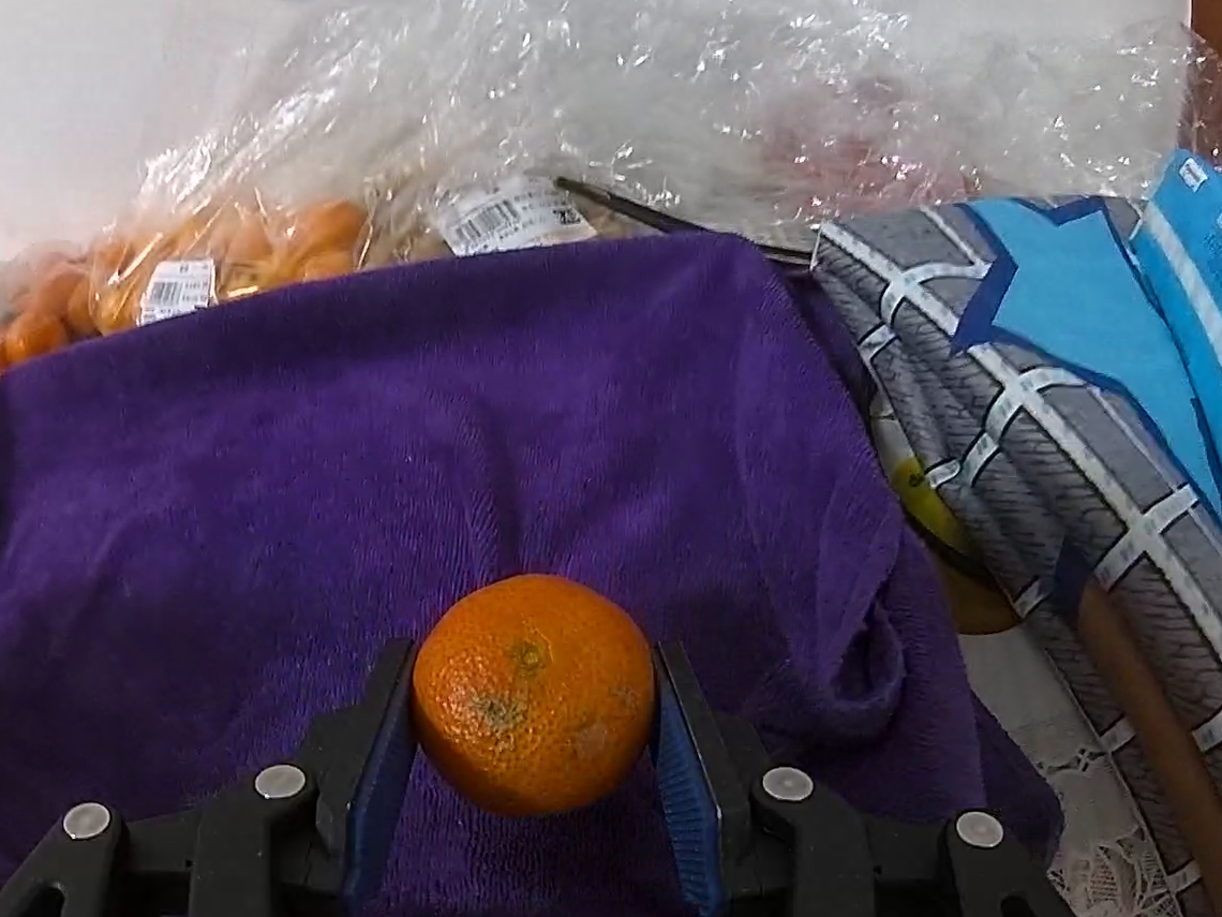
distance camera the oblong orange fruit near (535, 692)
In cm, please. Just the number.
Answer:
9.5
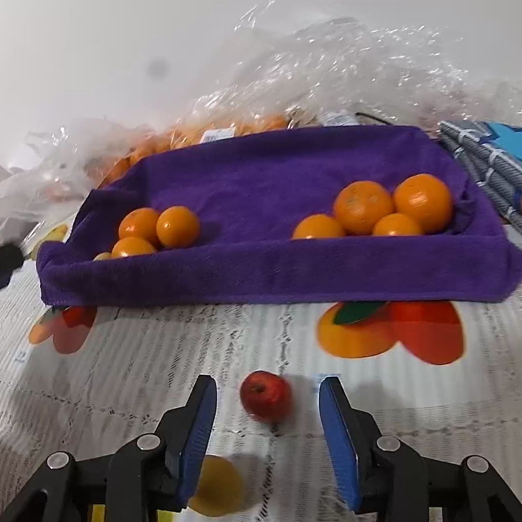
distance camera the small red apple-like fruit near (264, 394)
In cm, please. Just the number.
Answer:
12.9
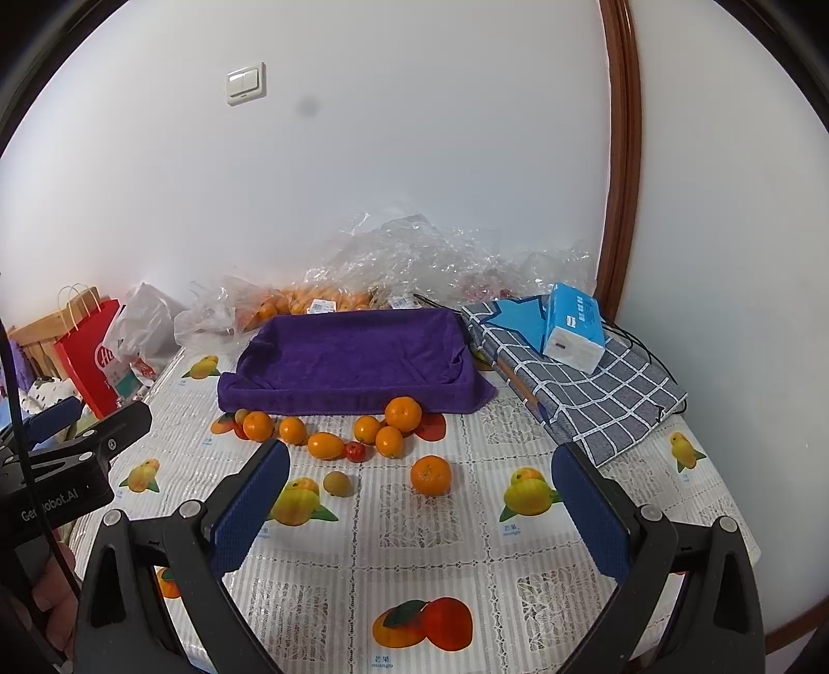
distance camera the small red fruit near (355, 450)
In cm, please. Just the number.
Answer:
33.7
